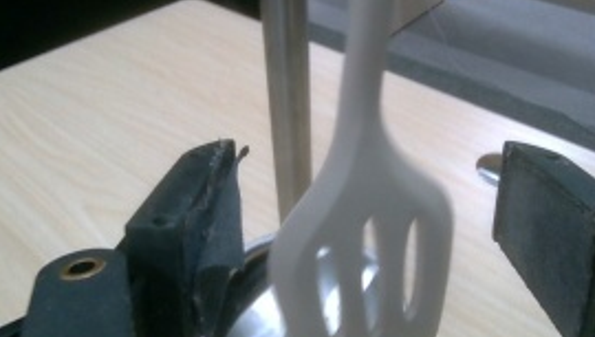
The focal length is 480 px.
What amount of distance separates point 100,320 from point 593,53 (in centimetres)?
225.2

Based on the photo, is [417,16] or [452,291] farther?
[417,16]

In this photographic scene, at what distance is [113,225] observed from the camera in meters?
0.41

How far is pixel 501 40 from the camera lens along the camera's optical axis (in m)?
1.96

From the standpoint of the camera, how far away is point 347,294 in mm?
187

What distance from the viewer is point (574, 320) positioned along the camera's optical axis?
0.249ft

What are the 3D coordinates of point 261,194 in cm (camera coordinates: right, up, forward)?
(-3.2, -2.3, 43.1)

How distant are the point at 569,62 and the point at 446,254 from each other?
197.9 cm

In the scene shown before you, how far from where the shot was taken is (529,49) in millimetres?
1904

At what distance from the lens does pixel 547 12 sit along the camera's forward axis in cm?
214.0

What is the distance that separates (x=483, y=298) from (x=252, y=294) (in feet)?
0.56

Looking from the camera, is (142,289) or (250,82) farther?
(250,82)

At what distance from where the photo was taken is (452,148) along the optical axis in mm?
473

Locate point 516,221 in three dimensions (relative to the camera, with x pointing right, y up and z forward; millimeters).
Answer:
(44, -11, 95)

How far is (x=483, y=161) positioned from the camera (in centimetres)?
45.9

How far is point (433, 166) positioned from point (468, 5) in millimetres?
2026

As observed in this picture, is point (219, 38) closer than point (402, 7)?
Yes

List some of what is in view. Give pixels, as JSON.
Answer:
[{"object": "slotted spatula", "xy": [364, 263]}]
